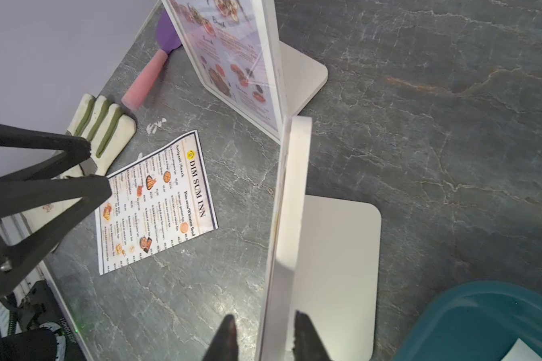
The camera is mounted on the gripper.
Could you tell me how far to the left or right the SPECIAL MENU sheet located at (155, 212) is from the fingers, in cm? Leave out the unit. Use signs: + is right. -15.7
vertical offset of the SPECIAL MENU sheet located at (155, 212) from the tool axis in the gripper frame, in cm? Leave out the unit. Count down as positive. 12.5
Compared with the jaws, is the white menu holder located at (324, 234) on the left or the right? right
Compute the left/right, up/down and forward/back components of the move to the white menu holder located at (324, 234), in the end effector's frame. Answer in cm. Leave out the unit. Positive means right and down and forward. 6.5, 9.6, 17.9
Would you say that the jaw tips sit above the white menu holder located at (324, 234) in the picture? no
